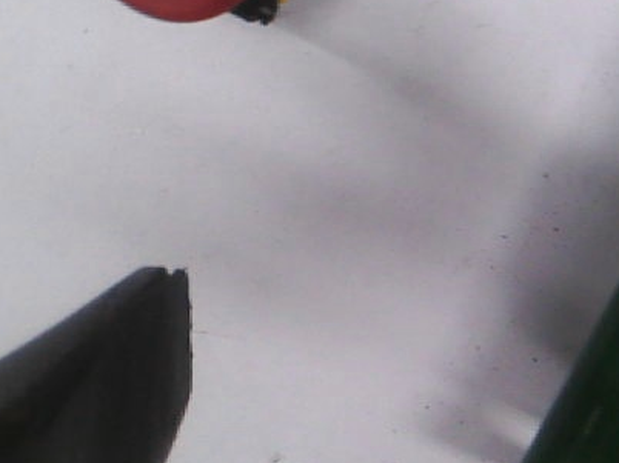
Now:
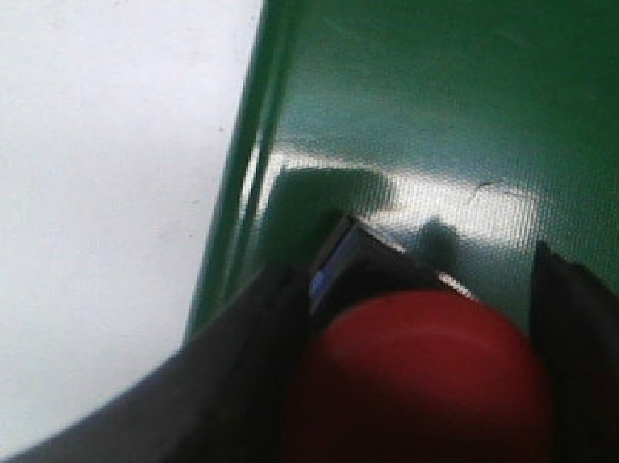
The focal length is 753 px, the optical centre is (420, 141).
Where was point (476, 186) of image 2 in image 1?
out of view
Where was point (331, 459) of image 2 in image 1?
out of view
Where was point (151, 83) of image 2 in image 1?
[489, 116]
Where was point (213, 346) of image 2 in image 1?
on the gripper
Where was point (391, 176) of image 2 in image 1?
out of view
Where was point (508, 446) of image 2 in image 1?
out of view
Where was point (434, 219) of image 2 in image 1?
out of view
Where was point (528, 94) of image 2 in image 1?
out of view
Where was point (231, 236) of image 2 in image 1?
out of view
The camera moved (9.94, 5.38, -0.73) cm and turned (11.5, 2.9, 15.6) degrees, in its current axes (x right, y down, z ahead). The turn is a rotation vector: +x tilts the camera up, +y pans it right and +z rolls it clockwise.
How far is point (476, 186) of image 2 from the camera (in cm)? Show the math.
Same point in image 1: out of view, so can't triangulate
Depth ~ 18.1 cm
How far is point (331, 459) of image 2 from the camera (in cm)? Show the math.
Same point in image 1: out of view, so can't triangulate
Depth ~ 10.1 cm
